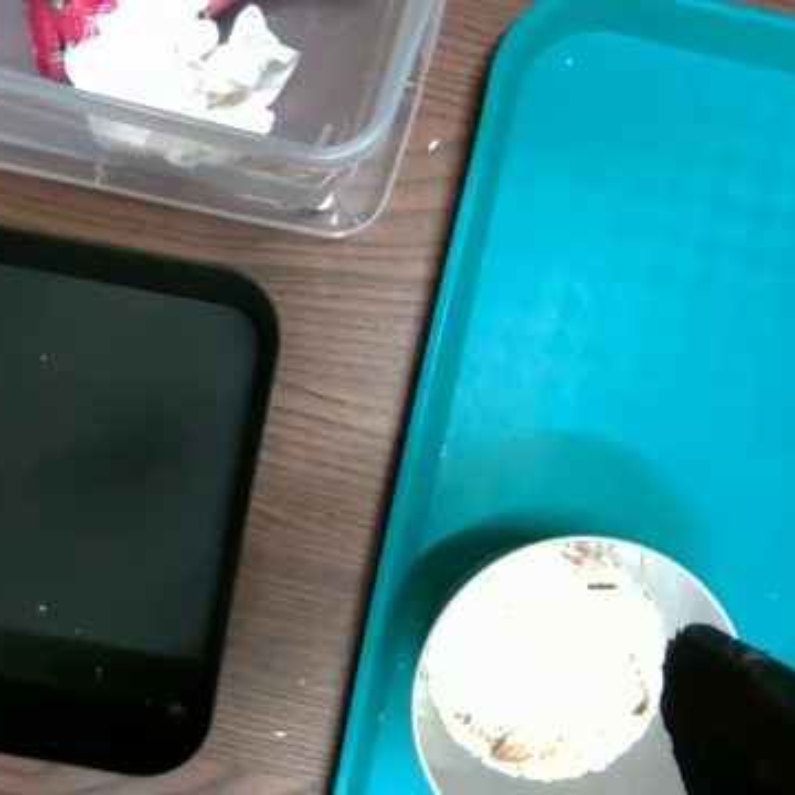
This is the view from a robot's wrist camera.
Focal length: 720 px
> Approaching the red-and-white wrapper at [69, 34] to sweep it apart from the tissue at [204, 54]: come at it from the right or left, in camera terms?
Right
> Would a gripper nudging the tissue at [204, 54] straight to the image's vertical midline push it left or right?
Right
> Say the red-and-white wrapper at [69, 34] is blown rightward. Does it drift toward the middle or the edge of the image?
The middle
